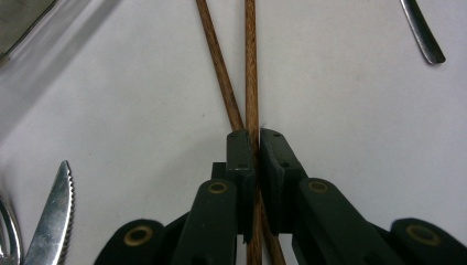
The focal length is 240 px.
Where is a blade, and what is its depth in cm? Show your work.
Position in the image: (47, 247)
Opposite edges: (43, 212), (70, 222)
Size in pixels = sqrt((70 - 43)^2 + (222 - 212)^2) = 29 px
Actual size: about 1.3 cm
Depth = focal length * actual size / size in pixels = 240 * 1.3 / 29 = 10.8 cm
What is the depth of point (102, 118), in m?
0.118
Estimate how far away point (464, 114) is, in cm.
12.9
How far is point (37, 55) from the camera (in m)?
0.122
